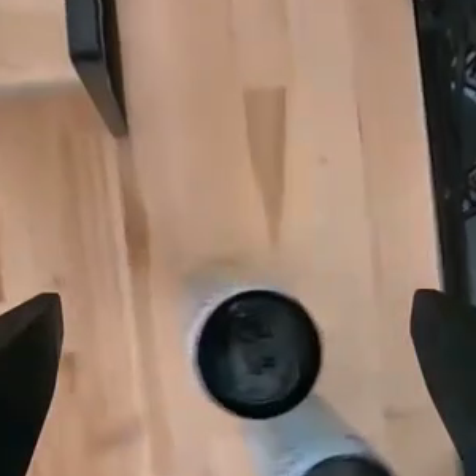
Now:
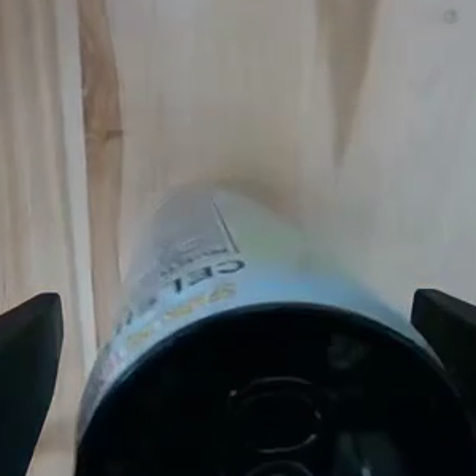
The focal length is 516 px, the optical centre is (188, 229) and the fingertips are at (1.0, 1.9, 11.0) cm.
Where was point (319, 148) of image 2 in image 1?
[261, 236]
